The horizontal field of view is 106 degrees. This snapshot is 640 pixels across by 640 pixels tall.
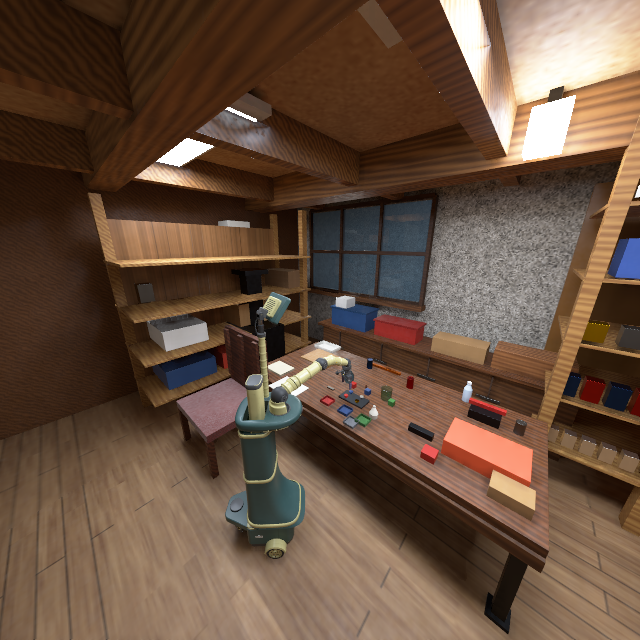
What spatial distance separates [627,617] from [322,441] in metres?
2.30

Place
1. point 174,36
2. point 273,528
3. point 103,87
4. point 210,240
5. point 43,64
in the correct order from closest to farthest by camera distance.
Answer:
point 174,36 < point 43,64 < point 103,87 < point 273,528 < point 210,240

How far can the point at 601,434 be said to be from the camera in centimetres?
227.4

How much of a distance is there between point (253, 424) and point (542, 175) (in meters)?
3.88

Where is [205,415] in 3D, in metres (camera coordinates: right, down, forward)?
(-1.164, 0.971, 2.414)

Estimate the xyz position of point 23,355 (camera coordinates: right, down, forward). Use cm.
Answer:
(-345.0, 41.3, 276.3)

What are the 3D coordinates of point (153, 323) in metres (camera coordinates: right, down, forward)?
(-2.118, 0.045, 3.020)

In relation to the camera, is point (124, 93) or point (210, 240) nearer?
point (124, 93)

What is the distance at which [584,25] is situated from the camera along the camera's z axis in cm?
113.8

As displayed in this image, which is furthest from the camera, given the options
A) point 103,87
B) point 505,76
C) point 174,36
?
point 505,76

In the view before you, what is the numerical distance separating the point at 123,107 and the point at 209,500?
2.85 meters

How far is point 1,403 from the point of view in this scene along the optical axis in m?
2.71

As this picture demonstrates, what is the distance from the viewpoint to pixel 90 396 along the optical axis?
3.29 meters

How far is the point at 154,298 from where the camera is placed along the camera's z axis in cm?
297.1

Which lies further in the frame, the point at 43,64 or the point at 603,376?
the point at 603,376

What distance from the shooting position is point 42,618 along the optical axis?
1447mm

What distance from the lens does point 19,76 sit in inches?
39.49

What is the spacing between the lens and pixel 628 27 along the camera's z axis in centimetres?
114.8

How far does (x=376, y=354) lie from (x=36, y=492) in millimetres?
3967

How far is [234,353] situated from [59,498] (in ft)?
6.29

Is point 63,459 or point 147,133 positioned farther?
point 63,459

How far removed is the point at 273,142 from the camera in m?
1.89

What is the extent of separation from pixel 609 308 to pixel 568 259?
0.64 meters
